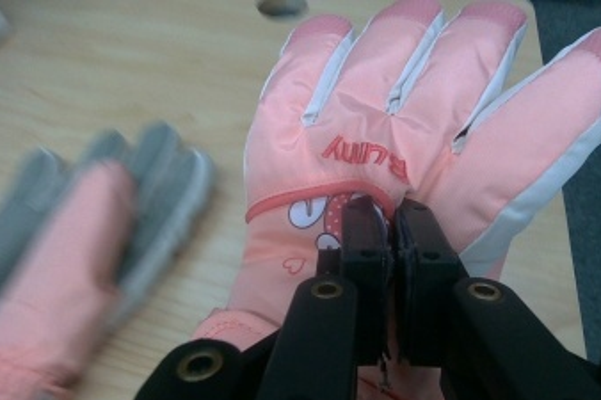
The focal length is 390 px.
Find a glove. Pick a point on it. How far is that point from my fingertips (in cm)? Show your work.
Where the fingertips would meet: at (374, 235), depth ~ 11.2 cm
Glove: at (111, 235), depth ~ 18.7 cm
Ahead = object depth - fingertip depth = 18.7 - 11.2 = 7.5 cm
Right of the fingertips ~ -12.2 cm
Down from the fingertips ~ 0.5 cm
Distance = sqrt(ahead**2 + right**2 + down**2) = sqrt(7.5**2 + (-12.2)**2 + 0.5**2) = 14.3 cm
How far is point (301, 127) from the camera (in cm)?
14.3
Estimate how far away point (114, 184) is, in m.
0.192
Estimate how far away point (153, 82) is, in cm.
31.1
